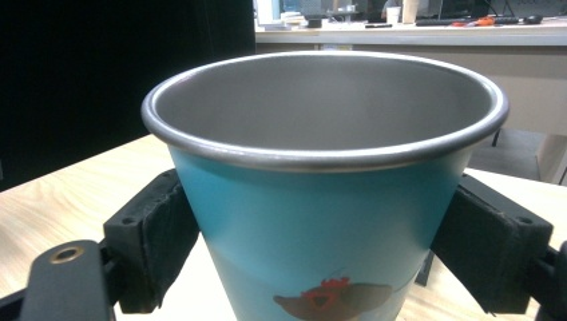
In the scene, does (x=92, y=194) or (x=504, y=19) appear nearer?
(x=92, y=194)

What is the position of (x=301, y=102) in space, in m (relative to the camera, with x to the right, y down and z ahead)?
(0.008, -0.026, 0.128)

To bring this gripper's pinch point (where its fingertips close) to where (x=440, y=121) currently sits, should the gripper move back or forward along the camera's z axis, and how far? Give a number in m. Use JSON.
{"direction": "back", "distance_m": 0.026}

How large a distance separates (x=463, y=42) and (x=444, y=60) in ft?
0.344

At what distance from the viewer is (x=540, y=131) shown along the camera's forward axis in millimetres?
1260

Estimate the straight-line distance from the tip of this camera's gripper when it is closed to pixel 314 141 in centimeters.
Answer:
2.9

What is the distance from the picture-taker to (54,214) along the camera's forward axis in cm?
37.7

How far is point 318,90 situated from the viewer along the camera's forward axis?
0.408 ft

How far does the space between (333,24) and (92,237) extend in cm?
185.4

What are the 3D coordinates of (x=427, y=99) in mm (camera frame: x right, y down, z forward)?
(45, -19, 90)

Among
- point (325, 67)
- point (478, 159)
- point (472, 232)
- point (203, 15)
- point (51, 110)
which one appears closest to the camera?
point (472, 232)

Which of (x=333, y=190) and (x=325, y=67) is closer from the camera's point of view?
(x=333, y=190)

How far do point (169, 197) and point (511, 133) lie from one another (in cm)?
256.4

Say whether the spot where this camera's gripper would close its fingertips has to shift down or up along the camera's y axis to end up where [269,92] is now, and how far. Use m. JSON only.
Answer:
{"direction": "up", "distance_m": 0.035}

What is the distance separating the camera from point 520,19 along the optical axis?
1.316m

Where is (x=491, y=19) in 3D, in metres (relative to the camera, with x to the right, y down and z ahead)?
(0.953, -0.645, 1.319)

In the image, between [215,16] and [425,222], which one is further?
[215,16]

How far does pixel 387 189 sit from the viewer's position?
48 mm

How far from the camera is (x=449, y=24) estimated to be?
139.9 cm

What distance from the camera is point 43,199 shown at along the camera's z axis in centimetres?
41.0

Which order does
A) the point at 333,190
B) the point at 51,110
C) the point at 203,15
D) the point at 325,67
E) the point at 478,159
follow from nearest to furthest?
the point at 333,190 → the point at 325,67 → the point at 51,110 → the point at 203,15 → the point at 478,159

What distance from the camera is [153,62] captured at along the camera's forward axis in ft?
3.705

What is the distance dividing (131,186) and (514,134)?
2.443m

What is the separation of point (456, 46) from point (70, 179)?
147.3 cm

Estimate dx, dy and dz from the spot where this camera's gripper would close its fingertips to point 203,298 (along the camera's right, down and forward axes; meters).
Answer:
(-0.077, 0.114, 0.139)

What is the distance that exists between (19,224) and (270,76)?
16.62 inches

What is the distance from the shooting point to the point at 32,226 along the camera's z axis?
0.357 meters
